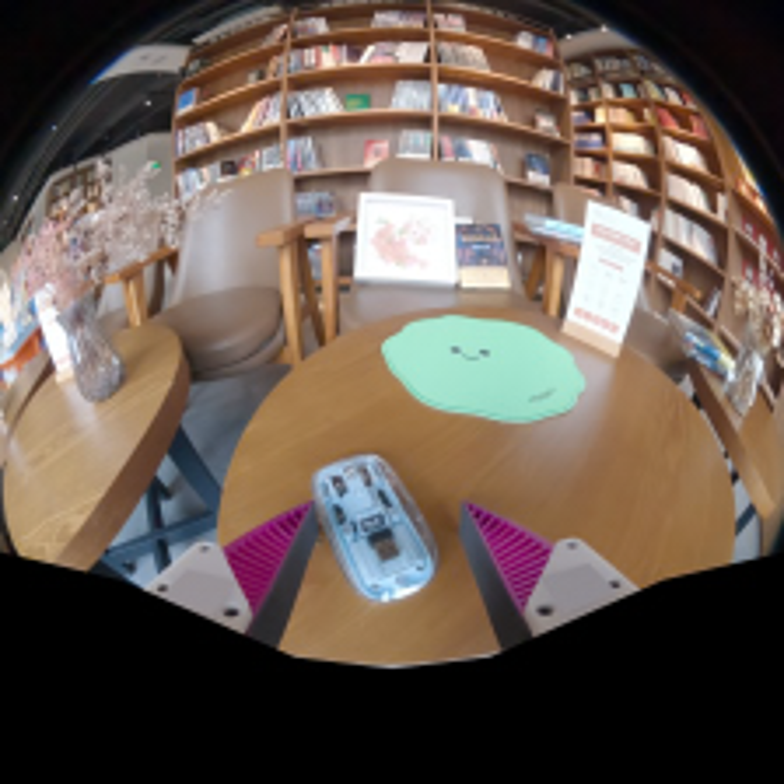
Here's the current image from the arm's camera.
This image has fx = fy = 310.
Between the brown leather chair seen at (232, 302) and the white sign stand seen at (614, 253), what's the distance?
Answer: 92.0 cm
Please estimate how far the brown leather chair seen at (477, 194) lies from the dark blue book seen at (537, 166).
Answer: 120.5 cm
